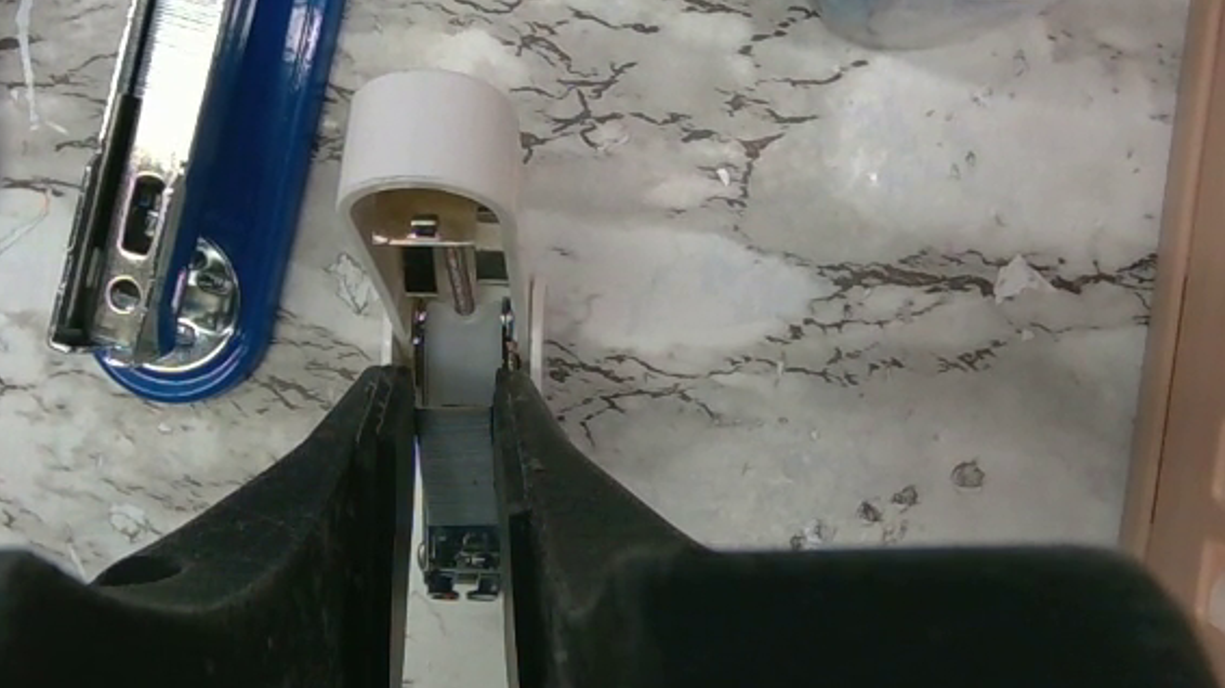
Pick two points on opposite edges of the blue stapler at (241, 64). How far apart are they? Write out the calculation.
Physical span ≈ 3.7 cm
Opposite edges: (125, 39), (326, 83)
Span in the image = √((326 − 125)² + (83 − 39)²) = 206 px
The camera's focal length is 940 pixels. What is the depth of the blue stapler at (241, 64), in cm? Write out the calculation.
Depth = focal length × physical span / span in the image = 940 × 3.7 / 206 = 16.9 cm
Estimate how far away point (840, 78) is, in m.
0.171
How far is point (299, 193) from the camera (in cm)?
18.0
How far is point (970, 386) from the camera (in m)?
0.173
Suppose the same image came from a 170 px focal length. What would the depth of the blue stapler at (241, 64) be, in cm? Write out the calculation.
Depth = focal length × physical span / span in the image = 170 × 3.7 / 206 = 3.1 cm
